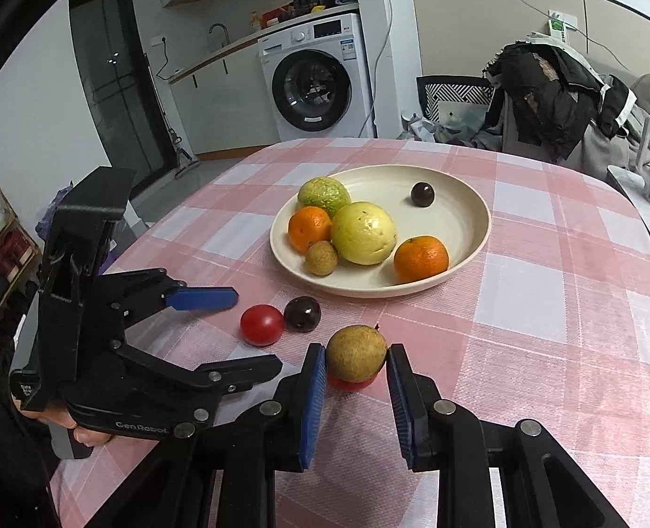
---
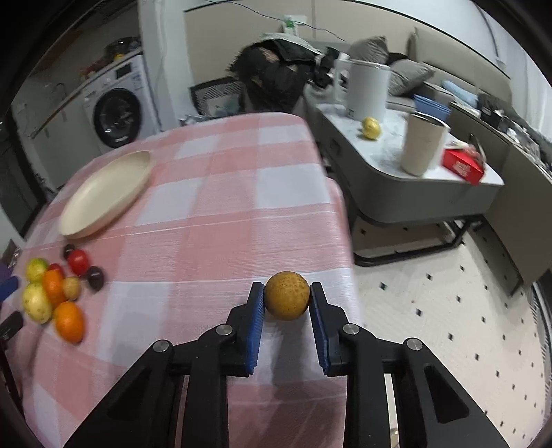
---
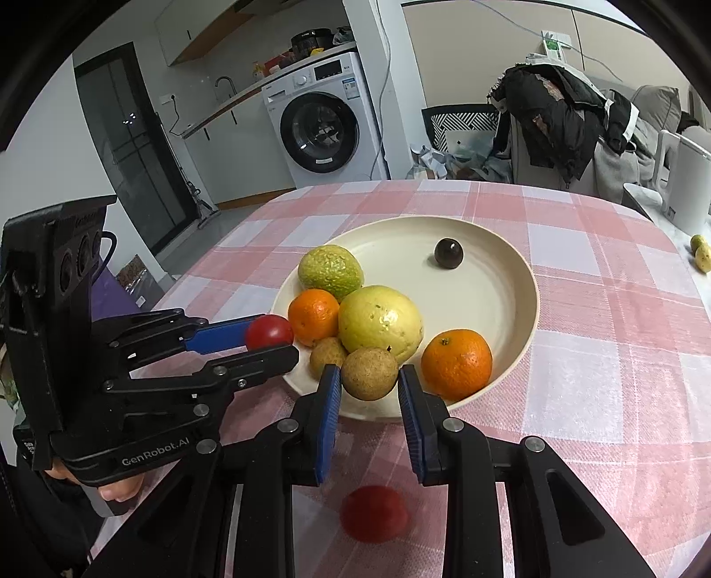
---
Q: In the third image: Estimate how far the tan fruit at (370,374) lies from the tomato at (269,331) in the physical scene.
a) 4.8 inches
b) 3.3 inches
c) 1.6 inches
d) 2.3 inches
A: b) 3.3 inches
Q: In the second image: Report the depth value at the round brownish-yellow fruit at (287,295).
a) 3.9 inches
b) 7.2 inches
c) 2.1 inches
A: a) 3.9 inches
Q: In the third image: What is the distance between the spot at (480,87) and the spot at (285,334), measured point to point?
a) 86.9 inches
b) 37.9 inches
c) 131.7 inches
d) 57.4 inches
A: a) 86.9 inches
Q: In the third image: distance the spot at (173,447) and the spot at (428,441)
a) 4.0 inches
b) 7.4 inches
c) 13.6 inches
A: a) 4.0 inches
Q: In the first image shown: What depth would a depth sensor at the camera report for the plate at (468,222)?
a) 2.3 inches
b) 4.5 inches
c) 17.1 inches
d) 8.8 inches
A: d) 8.8 inches
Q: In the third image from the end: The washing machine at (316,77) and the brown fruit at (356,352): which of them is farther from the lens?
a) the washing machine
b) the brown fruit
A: a) the washing machine
